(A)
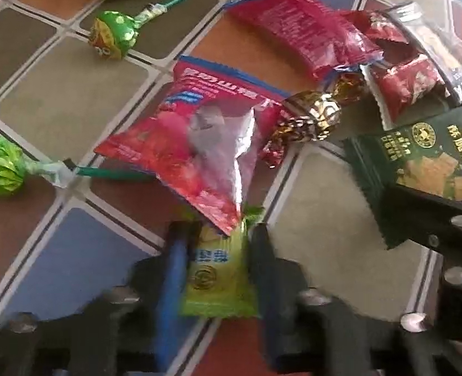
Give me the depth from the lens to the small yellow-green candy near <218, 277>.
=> about 11.1 centimeters
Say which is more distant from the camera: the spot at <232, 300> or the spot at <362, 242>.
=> the spot at <362, 242>
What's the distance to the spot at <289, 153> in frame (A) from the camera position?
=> about 14.9 centimeters
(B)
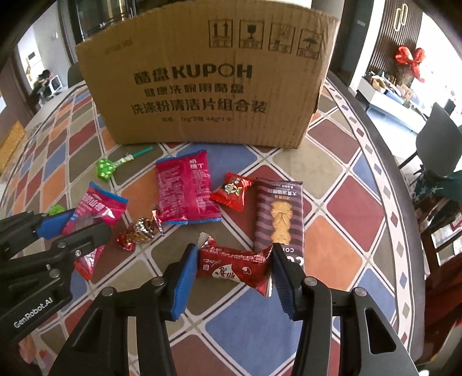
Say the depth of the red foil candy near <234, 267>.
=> about 10.8 centimeters
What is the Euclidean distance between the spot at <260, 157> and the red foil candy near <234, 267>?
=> about 12.1 centimeters
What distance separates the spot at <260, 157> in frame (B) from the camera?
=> about 18.6 centimeters
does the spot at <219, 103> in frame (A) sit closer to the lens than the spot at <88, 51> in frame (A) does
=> yes
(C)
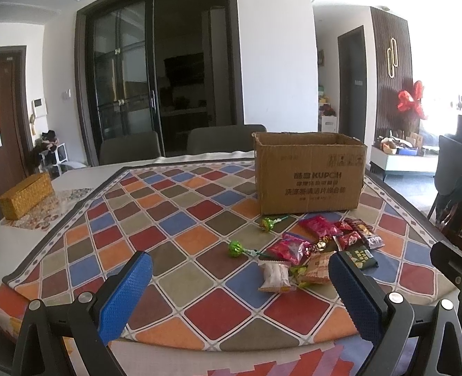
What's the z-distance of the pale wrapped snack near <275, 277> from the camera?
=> about 26.3 centimeters
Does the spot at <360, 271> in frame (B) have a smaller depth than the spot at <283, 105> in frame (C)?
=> yes
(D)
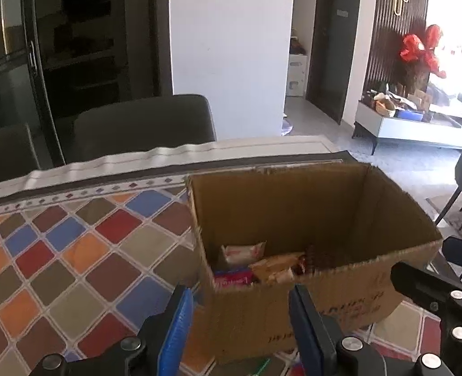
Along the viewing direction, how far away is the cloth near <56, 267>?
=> about 36.1 centimeters
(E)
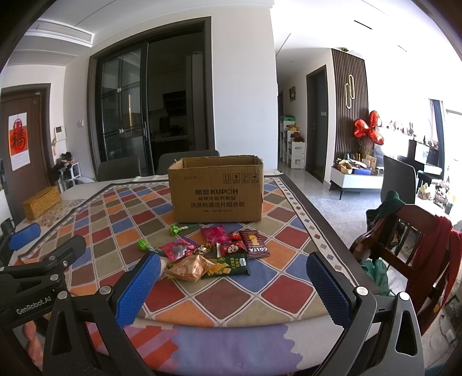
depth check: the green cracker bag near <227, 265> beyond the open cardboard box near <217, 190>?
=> no
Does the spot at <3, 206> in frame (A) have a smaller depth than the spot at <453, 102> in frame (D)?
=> yes
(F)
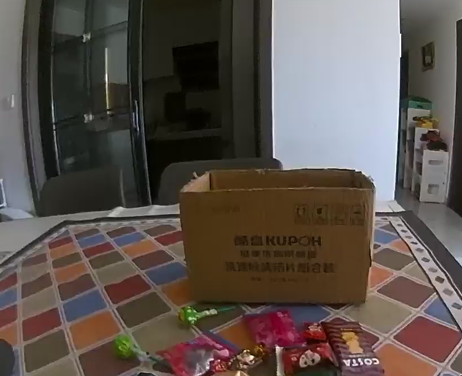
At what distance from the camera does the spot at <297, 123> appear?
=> about 161.5 centimeters
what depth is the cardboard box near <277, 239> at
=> about 39.8 centimeters
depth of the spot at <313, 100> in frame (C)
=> about 150.4 centimeters
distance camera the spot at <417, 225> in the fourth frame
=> about 24.9 centimeters
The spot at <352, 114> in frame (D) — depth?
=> about 256.3 centimeters
